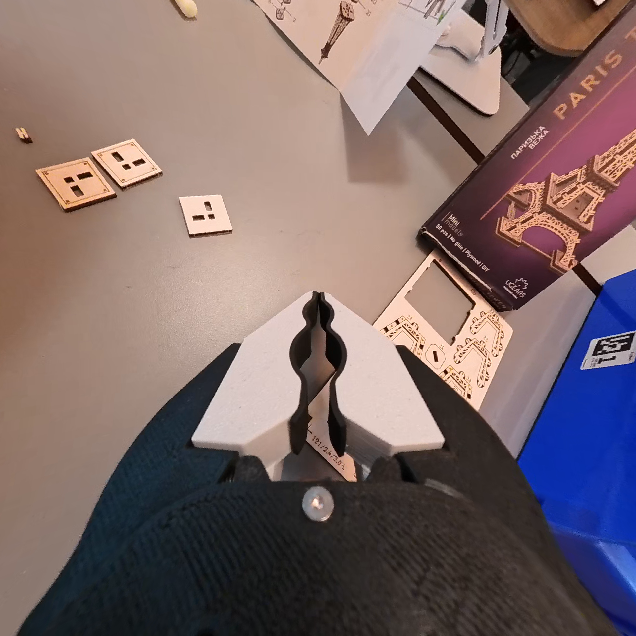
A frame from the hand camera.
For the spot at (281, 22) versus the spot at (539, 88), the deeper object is the spot at (539, 88).
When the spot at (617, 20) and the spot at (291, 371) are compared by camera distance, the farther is the spot at (617, 20).
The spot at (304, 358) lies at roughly 0.109 m from the camera.
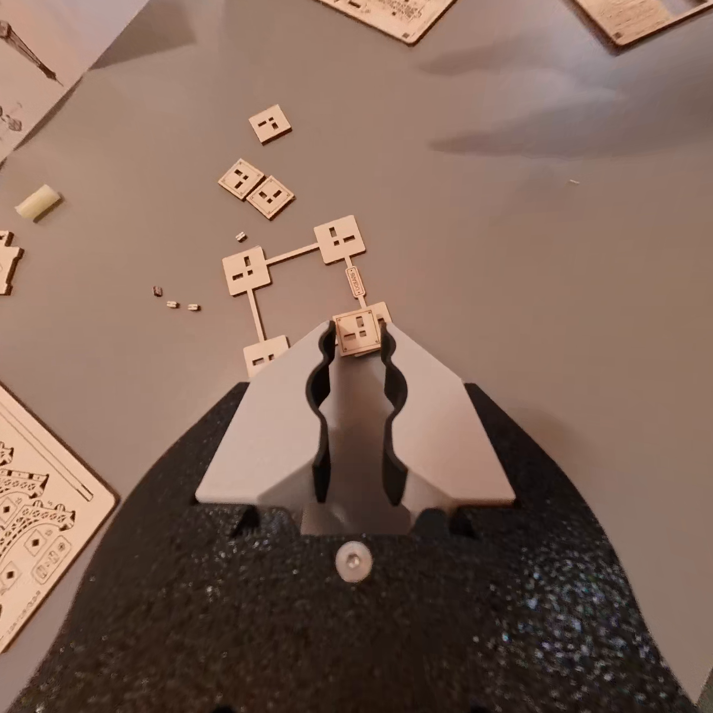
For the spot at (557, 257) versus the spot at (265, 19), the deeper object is the spot at (265, 19).
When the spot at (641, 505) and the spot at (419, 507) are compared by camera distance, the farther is the spot at (641, 505).
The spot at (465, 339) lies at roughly 0.161 m from the camera.
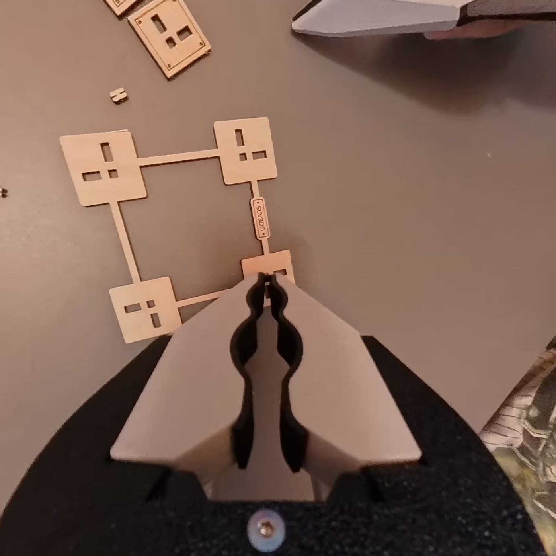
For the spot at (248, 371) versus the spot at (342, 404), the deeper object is the spot at (248, 371).
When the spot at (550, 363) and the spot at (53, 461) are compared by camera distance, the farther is the spot at (550, 363).
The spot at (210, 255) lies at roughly 0.151 m from the camera.
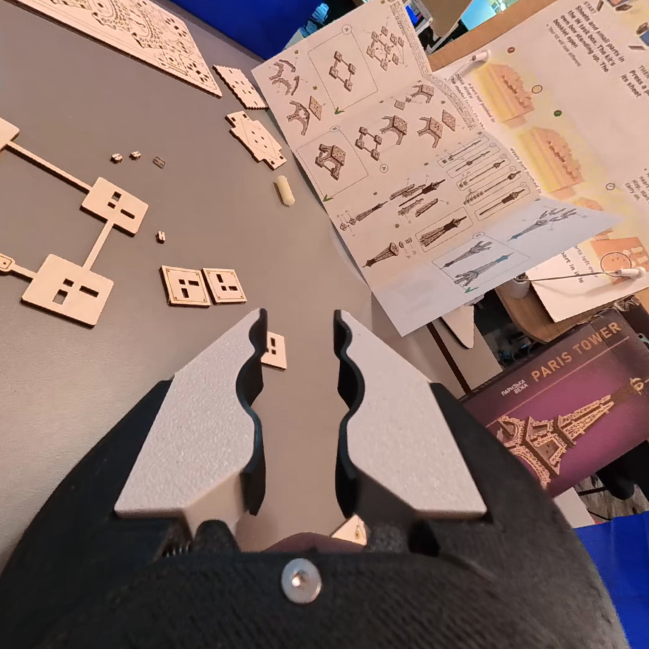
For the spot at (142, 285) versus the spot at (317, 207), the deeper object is the spot at (317, 207).
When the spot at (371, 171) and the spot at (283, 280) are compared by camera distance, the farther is the spot at (371, 171).
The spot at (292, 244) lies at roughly 0.277 m from the camera.
